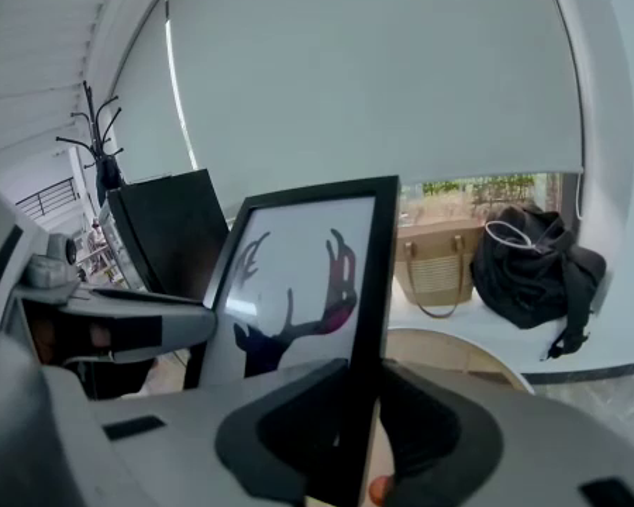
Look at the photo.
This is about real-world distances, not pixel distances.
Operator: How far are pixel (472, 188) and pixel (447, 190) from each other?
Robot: Straight line: 116 millimeters.
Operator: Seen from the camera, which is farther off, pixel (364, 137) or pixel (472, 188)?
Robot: My answer is pixel (472, 188).
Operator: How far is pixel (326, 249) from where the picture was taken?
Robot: It's 138 millimeters away.
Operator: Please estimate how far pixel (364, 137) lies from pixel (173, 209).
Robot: That's roughly 684 millimeters.
